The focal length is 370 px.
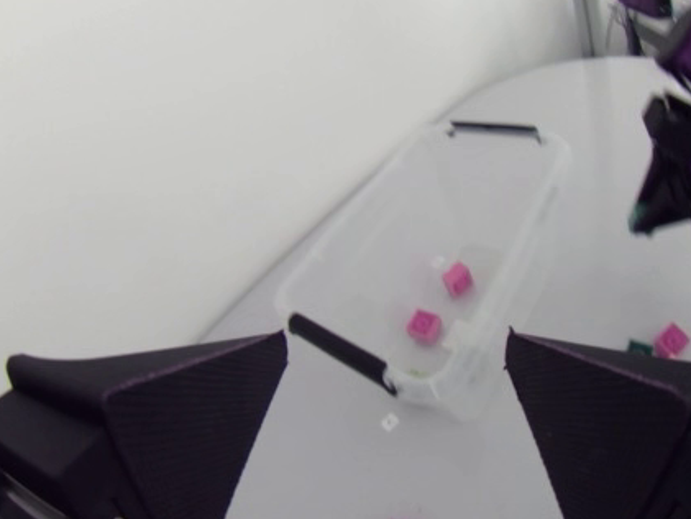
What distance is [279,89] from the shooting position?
0.570 metres

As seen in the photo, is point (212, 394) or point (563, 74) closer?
point (212, 394)

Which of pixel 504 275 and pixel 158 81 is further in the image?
pixel 158 81

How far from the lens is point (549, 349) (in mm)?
77

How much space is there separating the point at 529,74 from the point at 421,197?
62.1 centimetres

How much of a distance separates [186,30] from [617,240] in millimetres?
680

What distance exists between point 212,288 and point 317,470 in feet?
1.210

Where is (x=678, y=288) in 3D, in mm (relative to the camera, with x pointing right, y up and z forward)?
(386, -39, 306)

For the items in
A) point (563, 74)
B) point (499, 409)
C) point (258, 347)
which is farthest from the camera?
point (563, 74)

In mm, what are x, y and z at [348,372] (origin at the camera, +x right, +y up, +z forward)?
(2, -144, 462)

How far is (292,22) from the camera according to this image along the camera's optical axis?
529 millimetres

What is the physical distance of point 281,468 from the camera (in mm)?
408

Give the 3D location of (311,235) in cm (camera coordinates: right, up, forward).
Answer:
(-6.5, 4.4, 69.5)

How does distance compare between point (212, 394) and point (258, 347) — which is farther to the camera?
point (258, 347)

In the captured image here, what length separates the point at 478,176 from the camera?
1.369ft

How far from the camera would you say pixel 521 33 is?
853 mm

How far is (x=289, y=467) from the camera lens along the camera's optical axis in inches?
15.93

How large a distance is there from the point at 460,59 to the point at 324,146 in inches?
16.57

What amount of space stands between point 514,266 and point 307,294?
192 mm

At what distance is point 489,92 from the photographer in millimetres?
776

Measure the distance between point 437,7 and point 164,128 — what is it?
620 millimetres

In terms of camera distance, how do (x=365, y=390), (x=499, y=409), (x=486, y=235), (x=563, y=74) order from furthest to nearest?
1. (x=563, y=74)
2. (x=486, y=235)
3. (x=365, y=390)
4. (x=499, y=409)

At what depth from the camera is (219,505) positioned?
2.73 inches
